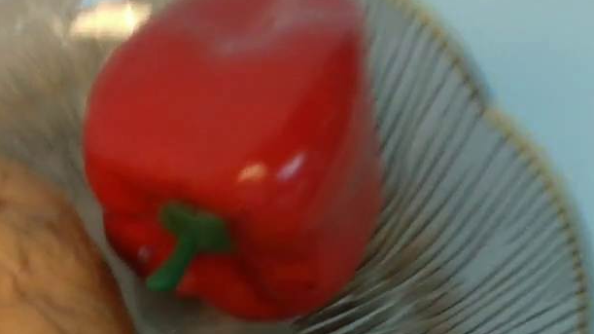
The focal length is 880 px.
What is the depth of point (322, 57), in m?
0.228
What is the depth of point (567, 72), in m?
0.318
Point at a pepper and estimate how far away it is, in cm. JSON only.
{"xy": [234, 174], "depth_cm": 20.6}
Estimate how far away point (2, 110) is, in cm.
28.6
